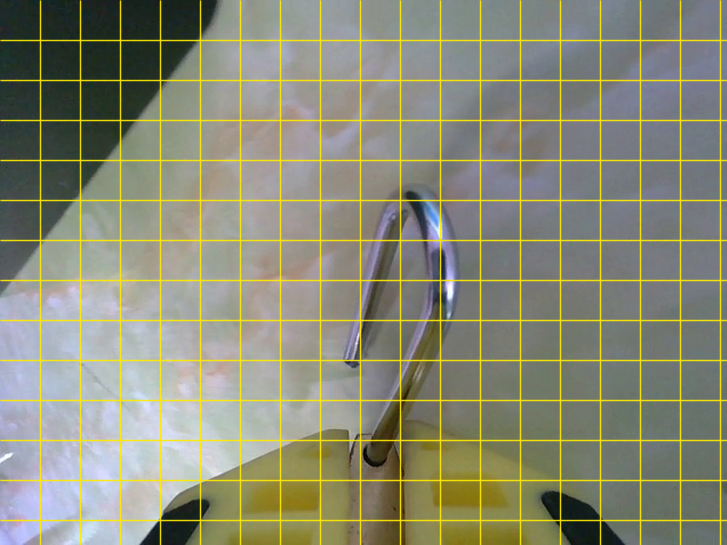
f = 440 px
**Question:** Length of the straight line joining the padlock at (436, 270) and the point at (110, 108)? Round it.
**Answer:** approx. 10 cm

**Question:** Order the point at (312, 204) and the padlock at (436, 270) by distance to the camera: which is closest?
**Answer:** the padlock at (436, 270)

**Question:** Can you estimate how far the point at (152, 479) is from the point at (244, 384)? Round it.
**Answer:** approx. 9 cm

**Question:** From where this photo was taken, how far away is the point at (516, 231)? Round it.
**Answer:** approx. 8 cm

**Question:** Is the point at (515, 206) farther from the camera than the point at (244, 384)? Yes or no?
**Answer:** no

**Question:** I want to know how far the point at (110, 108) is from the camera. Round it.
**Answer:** approx. 12 cm

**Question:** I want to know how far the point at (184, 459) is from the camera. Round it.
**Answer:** approx. 16 cm

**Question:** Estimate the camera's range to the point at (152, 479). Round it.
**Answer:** approx. 18 cm

